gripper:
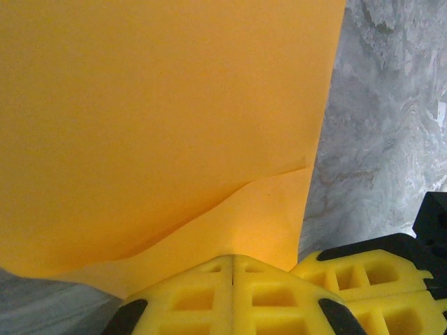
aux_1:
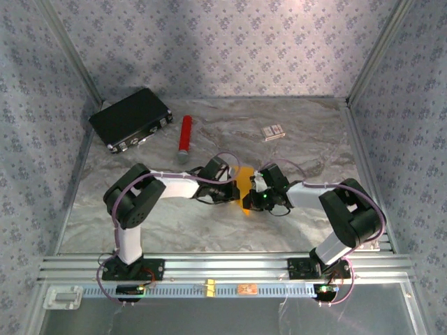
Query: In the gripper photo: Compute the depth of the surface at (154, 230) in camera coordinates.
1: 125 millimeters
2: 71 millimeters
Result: 2
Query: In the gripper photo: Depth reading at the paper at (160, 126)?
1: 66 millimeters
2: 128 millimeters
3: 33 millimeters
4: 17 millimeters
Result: 1
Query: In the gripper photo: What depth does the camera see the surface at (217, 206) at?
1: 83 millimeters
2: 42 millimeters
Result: 1
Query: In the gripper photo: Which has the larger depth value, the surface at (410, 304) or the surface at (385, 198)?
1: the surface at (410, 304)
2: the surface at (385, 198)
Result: 2
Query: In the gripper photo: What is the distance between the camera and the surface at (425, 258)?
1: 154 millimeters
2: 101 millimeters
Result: 2
